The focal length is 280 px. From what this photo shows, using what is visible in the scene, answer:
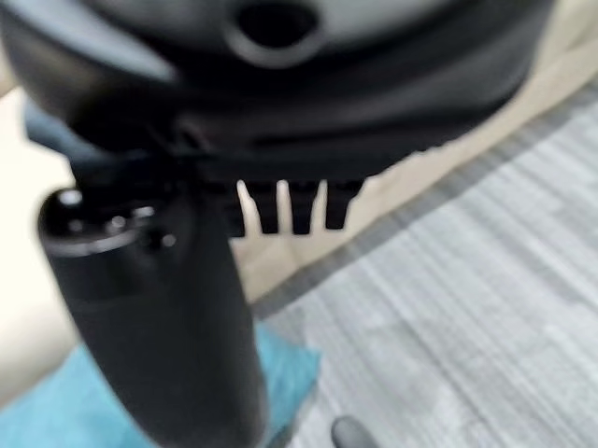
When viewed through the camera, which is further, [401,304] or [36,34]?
[401,304]

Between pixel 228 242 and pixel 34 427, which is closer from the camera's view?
pixel 228 242

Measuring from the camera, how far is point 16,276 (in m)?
0.348

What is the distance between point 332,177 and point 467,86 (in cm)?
3.5

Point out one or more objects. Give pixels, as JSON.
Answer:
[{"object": "blue cushion", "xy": [55, 411]}]

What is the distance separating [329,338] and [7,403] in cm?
54.8

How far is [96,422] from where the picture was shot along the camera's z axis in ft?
1.010

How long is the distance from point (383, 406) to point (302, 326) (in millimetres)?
220

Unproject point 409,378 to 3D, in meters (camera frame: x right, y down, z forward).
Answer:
(0.214, 0.277, 0.540)

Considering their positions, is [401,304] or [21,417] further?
[401,304]

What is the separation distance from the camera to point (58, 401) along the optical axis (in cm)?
30.9

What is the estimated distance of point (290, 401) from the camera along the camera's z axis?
0.490 metres

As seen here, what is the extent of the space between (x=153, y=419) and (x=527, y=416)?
632mm

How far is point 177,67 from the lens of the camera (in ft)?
0.139

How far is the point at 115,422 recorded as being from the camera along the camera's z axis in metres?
0.312

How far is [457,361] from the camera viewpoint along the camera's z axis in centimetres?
53.0

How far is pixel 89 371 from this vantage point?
0.306 metres

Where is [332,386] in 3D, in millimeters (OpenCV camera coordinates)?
(69, 311, 573)
